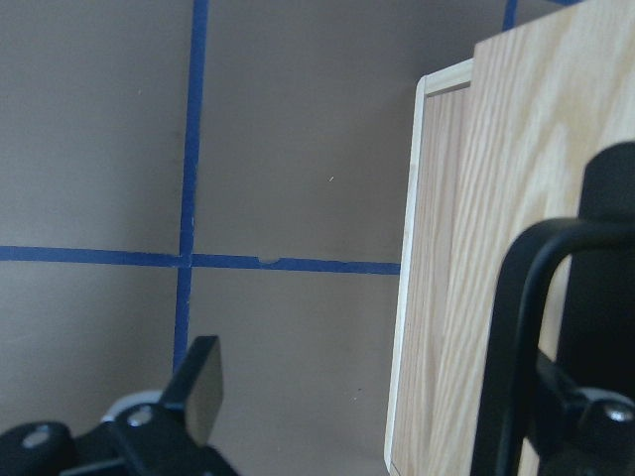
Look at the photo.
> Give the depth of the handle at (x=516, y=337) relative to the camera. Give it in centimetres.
12.6 centimetres or so.
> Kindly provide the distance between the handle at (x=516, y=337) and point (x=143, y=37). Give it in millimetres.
The distance is about 298 millimetres.
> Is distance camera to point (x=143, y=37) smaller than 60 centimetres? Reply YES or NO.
YES
